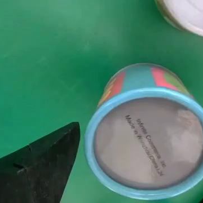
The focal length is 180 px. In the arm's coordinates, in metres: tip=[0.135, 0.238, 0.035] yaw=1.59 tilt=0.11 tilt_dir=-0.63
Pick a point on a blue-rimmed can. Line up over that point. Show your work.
Blue-rimmed can: at (151, 140)
Going straight down, the gripper lands at: (146, 131)
Offset right in the picture ≈ 0.002 m
Offset up in the picture ≈ 0.005 m (as if seen from straight overhead; perspective puts the point's pixel below the landing spot)
Picture right, in the arm's axes = (cos(yaw), sin(yaw)) = (cos(1.59), sin(1.59)) = (-0.019, 1.000)
Picture up, in the arm's axes = (-sin(yaw), cos(yaw)) = (-1.000, -0.019)
Move = offset right * picture right + offset up * picture up = 0.002 * (-0.019, 1.000) + 0.005 * (-1.000, -0.019) = (-0.005, 0.002) m
New position = tip + move = (0.135, 0.238) + (-0.005, 0.002) = (0.130, 0.240) m
Length of the move = sqrt((-0.005)^2 + 0.002^2) = 0.005 m
Lined up already (within 0.02 m)? 0.005 < 0.02, so yes
